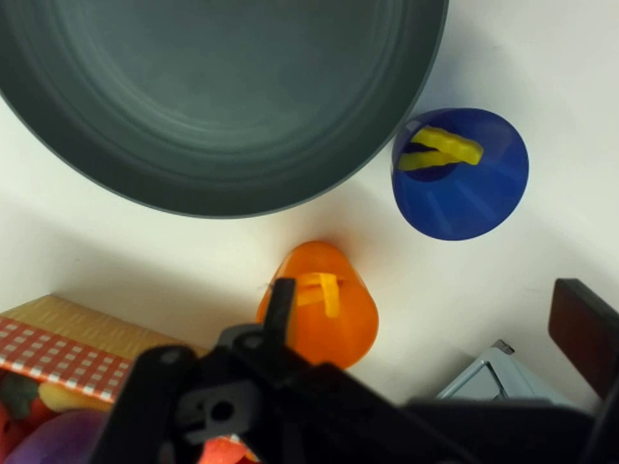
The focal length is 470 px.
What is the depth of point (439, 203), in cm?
32.1
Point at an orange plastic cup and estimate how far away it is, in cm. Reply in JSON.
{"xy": [337, 336], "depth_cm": 33.2}
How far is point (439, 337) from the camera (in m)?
0.40
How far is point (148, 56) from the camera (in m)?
0.29
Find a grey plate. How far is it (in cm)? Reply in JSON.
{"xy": [206, 104], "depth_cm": 29.9}
